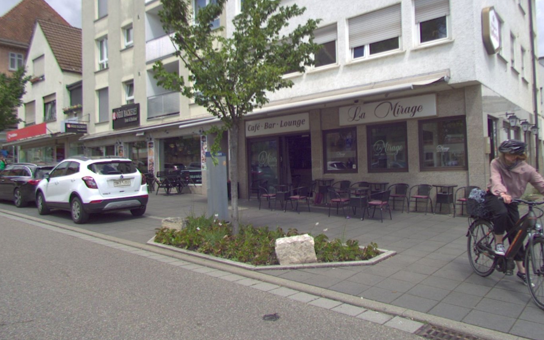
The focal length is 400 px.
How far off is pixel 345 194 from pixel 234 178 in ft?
19.0

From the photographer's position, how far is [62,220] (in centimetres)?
1017

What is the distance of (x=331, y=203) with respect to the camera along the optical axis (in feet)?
38.9

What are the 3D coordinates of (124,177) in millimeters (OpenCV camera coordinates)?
(-3741, 183, 10233)

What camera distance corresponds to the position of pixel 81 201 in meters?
9.63

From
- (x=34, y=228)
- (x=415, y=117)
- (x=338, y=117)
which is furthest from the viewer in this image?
(x=338, y=117)

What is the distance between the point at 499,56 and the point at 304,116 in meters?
5.92

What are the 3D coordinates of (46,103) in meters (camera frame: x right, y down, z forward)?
(-15.04, -4.29, 26.74)

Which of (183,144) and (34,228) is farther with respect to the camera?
(183,144)

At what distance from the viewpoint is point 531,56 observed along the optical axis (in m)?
15.6

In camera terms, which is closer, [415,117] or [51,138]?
[415,117]

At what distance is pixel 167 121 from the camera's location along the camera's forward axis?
17.4 m

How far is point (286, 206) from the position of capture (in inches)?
462

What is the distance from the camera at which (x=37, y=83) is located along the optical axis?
27.1 m

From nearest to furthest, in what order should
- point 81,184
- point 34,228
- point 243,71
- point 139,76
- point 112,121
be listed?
point 243,71, point 34,228, point 81,184, point 139,76, point 112,121

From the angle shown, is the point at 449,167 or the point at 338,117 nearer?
the point at 449,167

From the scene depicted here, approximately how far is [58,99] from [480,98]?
79.2ft

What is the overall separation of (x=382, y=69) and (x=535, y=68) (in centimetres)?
931

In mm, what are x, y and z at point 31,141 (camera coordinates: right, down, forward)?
(-16315, -1895, 27339)

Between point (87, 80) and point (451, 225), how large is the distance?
20.8 m

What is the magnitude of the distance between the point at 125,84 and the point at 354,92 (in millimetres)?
13935

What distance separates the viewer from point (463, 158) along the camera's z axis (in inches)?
404

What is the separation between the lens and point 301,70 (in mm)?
7580
